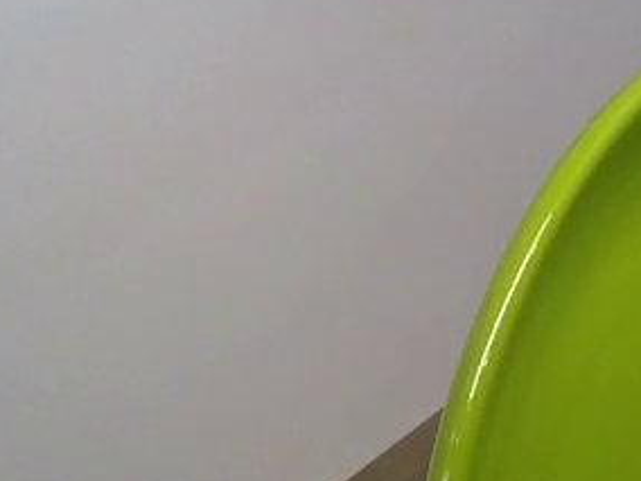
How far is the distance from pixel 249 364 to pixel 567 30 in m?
0.35

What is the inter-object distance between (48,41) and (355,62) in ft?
0.65

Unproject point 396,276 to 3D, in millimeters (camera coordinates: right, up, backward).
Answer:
(59, -28, -677)

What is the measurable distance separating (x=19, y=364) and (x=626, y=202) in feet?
1.75

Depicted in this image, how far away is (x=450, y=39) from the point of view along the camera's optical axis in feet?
2.13

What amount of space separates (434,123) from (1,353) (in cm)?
33.8

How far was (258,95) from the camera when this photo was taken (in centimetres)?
61.0

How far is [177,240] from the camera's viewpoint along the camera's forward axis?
61.3 cm

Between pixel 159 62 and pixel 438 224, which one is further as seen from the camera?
pixel 438 224

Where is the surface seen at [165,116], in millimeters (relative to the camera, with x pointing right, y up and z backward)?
(-98, 79, -592)

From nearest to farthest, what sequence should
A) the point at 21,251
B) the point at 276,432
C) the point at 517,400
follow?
the point at 517,400, the point at 21,251, the point at 276,432

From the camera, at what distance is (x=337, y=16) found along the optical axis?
61.7cm

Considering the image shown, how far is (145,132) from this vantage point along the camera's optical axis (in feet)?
1.94

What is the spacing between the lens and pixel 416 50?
64.2cm

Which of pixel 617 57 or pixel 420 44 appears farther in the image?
pixel 617 57

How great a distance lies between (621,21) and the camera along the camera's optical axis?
2.286 ft

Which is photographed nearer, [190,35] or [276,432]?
[190,35]

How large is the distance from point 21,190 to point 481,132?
0.33 m

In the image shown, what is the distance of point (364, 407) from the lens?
0.69 m

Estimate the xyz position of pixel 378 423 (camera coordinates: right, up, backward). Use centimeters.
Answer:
(4.7, -14.6, -70.1)

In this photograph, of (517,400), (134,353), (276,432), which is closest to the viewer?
(517,400)

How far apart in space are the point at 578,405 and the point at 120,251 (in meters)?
0.51

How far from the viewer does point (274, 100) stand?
2.016 ft
